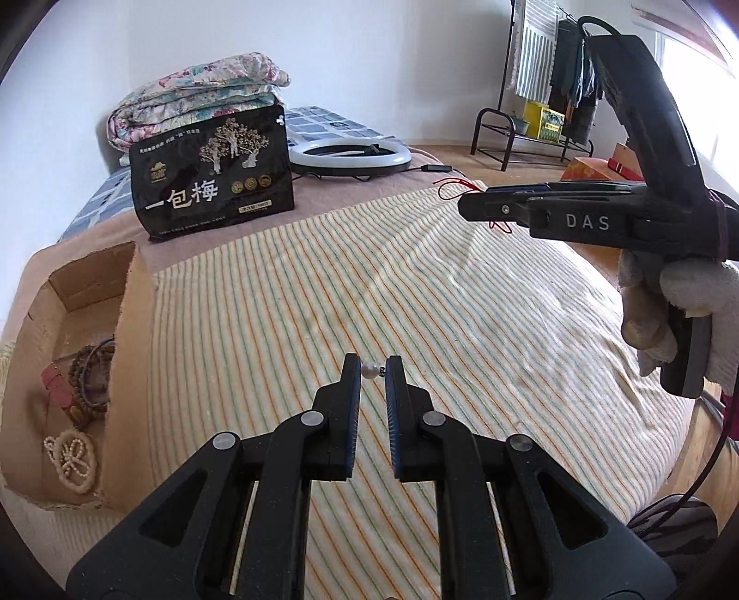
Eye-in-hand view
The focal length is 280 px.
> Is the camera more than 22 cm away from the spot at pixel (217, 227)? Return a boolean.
true
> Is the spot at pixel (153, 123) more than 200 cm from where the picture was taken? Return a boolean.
false
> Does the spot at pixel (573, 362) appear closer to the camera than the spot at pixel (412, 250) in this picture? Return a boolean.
true
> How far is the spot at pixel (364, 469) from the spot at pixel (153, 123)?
Somewhere around 119.0 cm.
